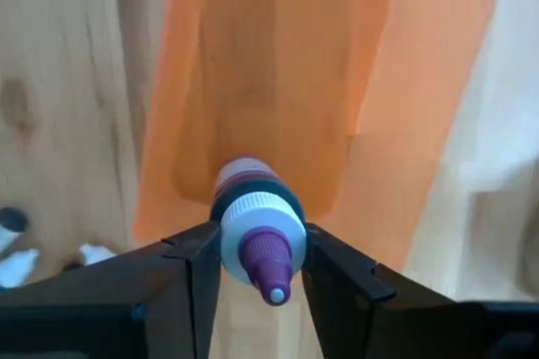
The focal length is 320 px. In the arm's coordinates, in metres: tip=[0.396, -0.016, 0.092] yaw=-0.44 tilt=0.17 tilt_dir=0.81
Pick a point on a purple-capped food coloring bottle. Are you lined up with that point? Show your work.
Purple-capped food coloring bottle: pixel (251, 224)
Going straight down, the gripper lands at: (265, 235)
Gap right in the picture ≈ -0.006 m
Gap up in the picture ≈ 0.008 m
Picture right, in the arm's axes = (cos(yaw), sin(yaw)) = (cos(-0.44), sin(-0.44)) = (0.905, -0.426)
Picture up, in the arm's axes = (-sin(yaw), cos(yaw)) = (0.426, 0.905)
Move = gap right × picture right + gap up × picture up = -0.006 × (0.905, -0.426) + 0.008 × (0.426, 0.905) = (-0.002, 0.010) m
New position = tip + move = (0.396, -0.016) + (-0.002, 0.010) = (0.394, -0.006) m
Distance to move = √((-0.002)² + 0.010²) = 0.010 m
Lined up (within 0.02 m)? 0.010 < 0.02, so yes
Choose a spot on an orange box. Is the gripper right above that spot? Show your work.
Orange box: pixel (286, 90)
Going straight down, the gripper lands at: (265, 235)
Gap right in the picture ≈ 0.025 m
Gap up in the picture ≈ 0.054 m
Picture right, in the arm's axes = (cos(yaw), sin(yaw)) = (cos(-0.44), sin(-0.44)) = (0.905, -0.426)
Picture up, in the arm's axes = (-sin(yaw), cos(yaw)) = (0.426, 0.905)
Move = gap right × picture right + gap up × picture up = 0.025 × (0.905, -0.426) + 0.054 × (0.426, 0.905) = (0.046, 0.038) m
New position = tip + move = (0.396, -0.016) + (0.046, 0.038) = (0.442, 0.022) m
Distance to move = √(0.046² + 0.038²) = 0.060 m
Lined up (within 0.02 m)? 0.060 ≥ 0.02, so no
